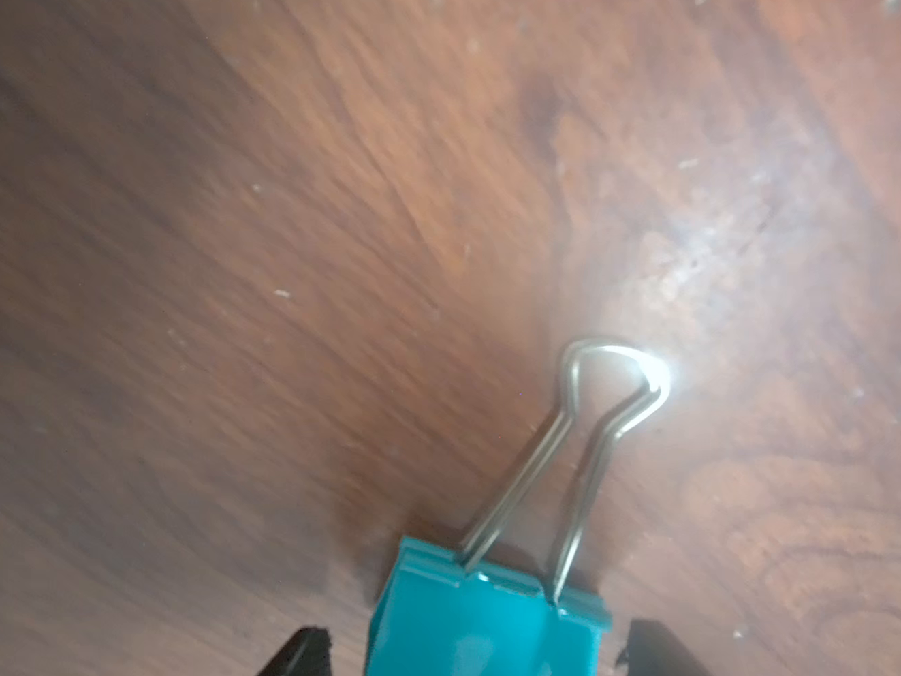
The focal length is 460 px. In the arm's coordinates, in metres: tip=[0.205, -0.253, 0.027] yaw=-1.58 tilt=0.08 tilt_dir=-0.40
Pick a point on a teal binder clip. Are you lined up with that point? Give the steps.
Teal binder clip: pixel (484, 658)
Going straight down, the gripper lands at: (484, 599)
Error right in the picture ≈ 0.000 m
Error up in the picture ≈ -0.010 m
Picture right, in the arm's axes = (cos(yaw), sin(yaw)) = (cos(-1.58), sin(-1.58)) = (-0.009, -1.000)
Picture up, in the arm's axes = (-sin(yaw), cos(yaw)) = (1.000, -0.009)
Move = error right × picture right + error up × picture up = 0.000 × (-0.009, -1.000) + (-0.010) × (1.000, -0.009) = (-0.010, 0.000) m
Goal = tip + move = (0.205, -0.253) + (-0.010, 0.000) = (0.195, -0.253) m
Distance to move = √((-0.010)² + 0.000²) = 0.010 m
Lined up (within 0.02 m)? 0.010 < 0.02, so yes
